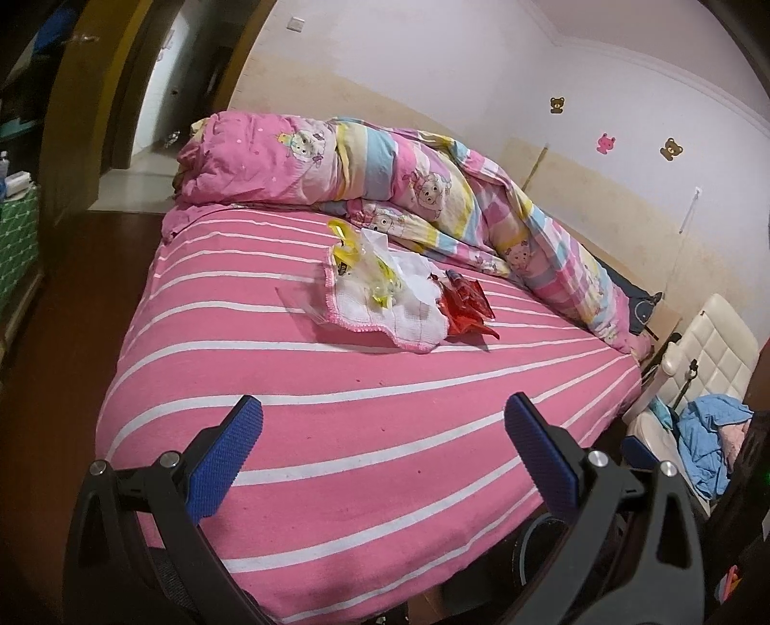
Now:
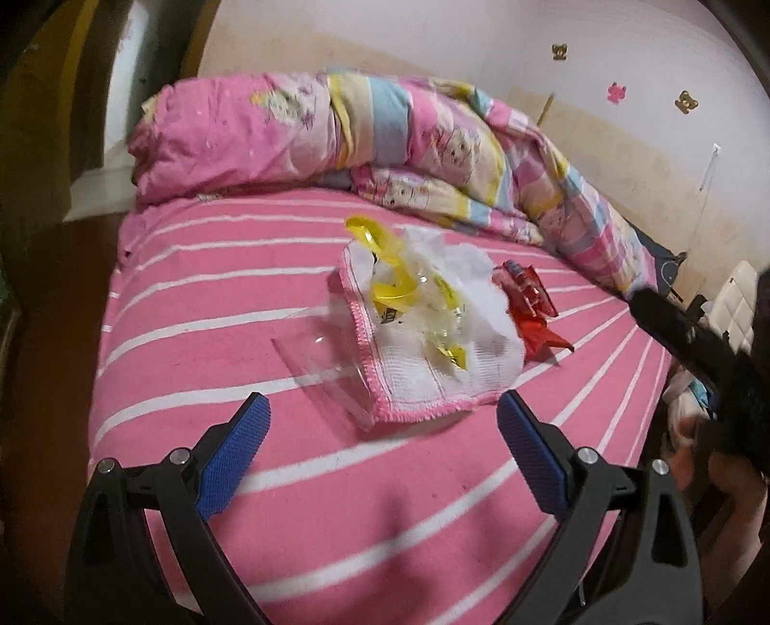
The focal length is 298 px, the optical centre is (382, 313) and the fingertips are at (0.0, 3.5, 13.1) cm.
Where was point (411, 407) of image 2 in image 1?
[349, 322]
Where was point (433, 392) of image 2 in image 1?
[365, 318]
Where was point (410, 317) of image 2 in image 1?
[356, 273]
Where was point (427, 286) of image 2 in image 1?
[371, 262]
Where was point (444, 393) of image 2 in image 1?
[372, 320]
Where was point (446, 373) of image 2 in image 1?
[376, 312]
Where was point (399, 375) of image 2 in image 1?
[345, 303]
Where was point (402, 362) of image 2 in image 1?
[348, 298]
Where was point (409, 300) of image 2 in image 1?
[354, 260]
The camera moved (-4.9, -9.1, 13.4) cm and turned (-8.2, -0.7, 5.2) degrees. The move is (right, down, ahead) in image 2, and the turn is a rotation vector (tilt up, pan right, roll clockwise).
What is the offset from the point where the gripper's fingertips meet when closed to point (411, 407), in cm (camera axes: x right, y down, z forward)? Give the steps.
Same point in image 1: (349, 322)
Lens distortion: small
With the camera's turn undone = (349, 322) rotated by (8.2, 0.7, -5.2) degrees = (352, 282)
Shift in y = 282 - 407 = -125 px
Pixels from centre = 282 - 313 = -31 px
Depth = (focal length * move down - pixels from centre * move ahead) / shift = (298 * (-9.1) - (-31) * 13.4) / (-125) = (-2711.8 - (-415.4)) / (-125) = -2296.4 / (-125) = 18.4 cm
Right of the camera: about 1.9 cm
Down from the camera: about 6.0 cm
From the fingertips = (right, down, depth) - fingertips = (1.9, 6.0, 18.4) - (0.0, 3.5, 13.1) = (1.9, 2.5, 5.3) cm
Would closing now pinch that exact spot? no
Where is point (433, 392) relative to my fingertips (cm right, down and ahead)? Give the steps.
Same point in image 1: (365, 318)
Lens distortion: small
With the camera's turn undone = (365, 318) rotated by (8.2, 0.7, -5.2) degrees = (367, 277)
Shift in y = 277 - 392 = -115 px
Pixels from centre = 277 - 313 = -36 px
Depth = (focal length * move down - pixels from centre * move ahead) / shift = (298 * (-9.1) - (-36) * 13.4) / (-115) = (-2711.8 - (-482.4)) / (-115) = -2229.4 / (-115) = 19.4 cm
Right of the camera: about 3.4 cm
Down from the camera: about 5.3 cm
From the fingertips = (right, down, depth) - fingertips = (3.4, 5.3, 19.4) - (0.0, 3.5, 13.1) = (3.4, 1.8, 6.3) cm
Would closing now pinch that exact spot? no
